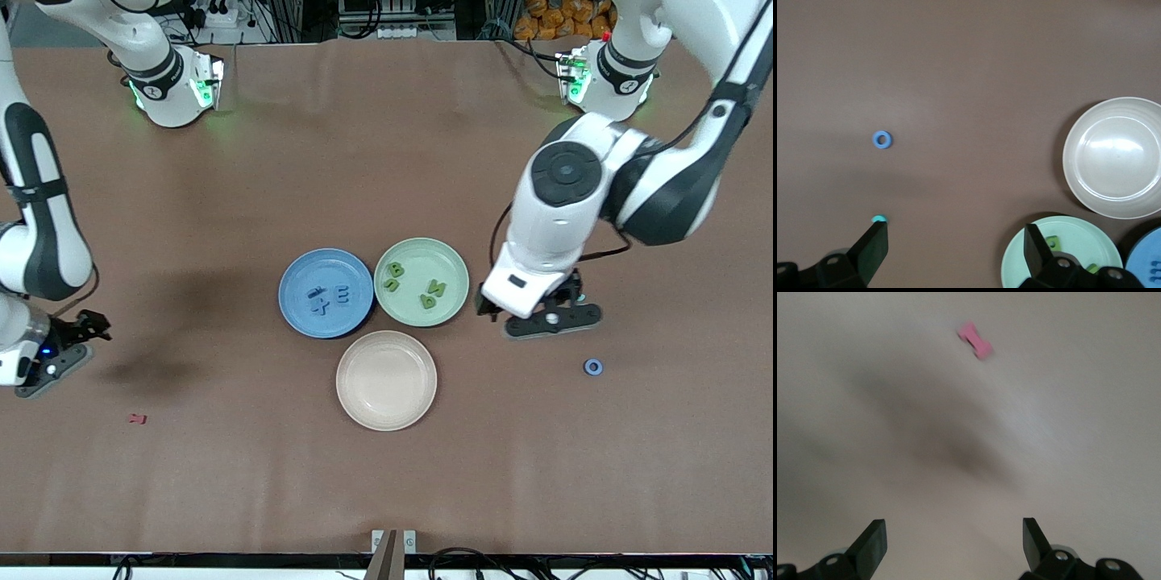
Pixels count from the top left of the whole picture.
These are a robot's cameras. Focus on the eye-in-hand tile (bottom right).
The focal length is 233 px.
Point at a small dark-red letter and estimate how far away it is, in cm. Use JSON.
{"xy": [975, 340], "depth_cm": 22.4}
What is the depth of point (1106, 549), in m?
0.254
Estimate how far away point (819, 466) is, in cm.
24.8
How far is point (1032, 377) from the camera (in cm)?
22.9
